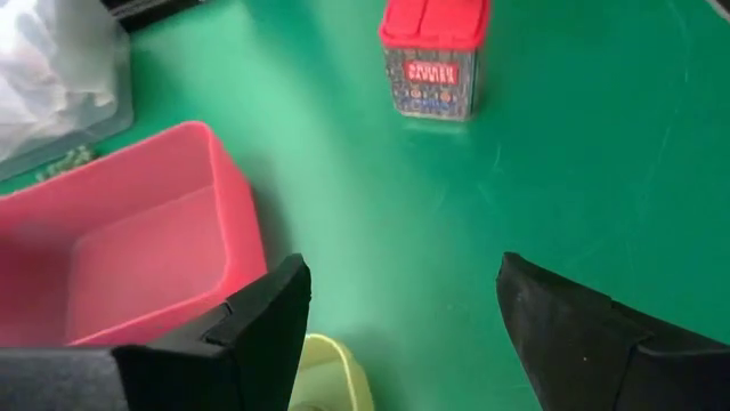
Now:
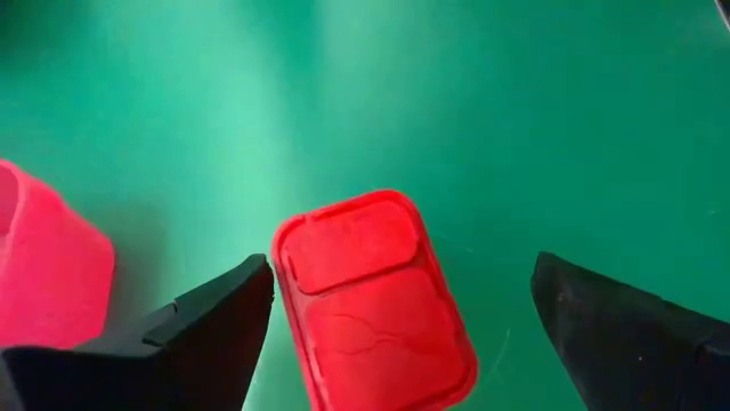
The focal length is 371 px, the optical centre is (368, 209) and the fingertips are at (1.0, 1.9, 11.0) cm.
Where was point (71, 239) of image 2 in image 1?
[233, 185]
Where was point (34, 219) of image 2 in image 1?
[220, 168]
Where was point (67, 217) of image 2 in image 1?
[229, 161]
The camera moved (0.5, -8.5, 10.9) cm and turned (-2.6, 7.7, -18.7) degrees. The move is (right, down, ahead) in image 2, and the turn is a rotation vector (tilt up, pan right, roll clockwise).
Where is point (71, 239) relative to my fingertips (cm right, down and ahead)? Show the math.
Same point in image 1: (233, 185)
Lens distortion: small
Corrected for the turn = (233, 185) rotated by (2.6, -7.7, 18.7) degrees = (192, 113)
Parallax in y = 113 - 239 = -126 px
Pixels from centre = 113 - 209 = -96 px
Depth = (focal length * move down - pixels from centre * move ahead) / parallax = (371 * (-8.5) - (-96) * 10.9) / (-126) = (-3153.5 - (-1046.4)) / (-126) = -2107.1 / (-126) = 16.7 cm
Right of the camera: about -13.6 cm
Down from the camera: about 1.4 cm
From the fingertips = (right, down, depth) - fingertips = (-13.6, 1.4, 16.7) - (1.0, 1.9, 11.0) = (-14.6, -0.5, 5.7) cm
If I closed now, would that point be between the fingertips? no
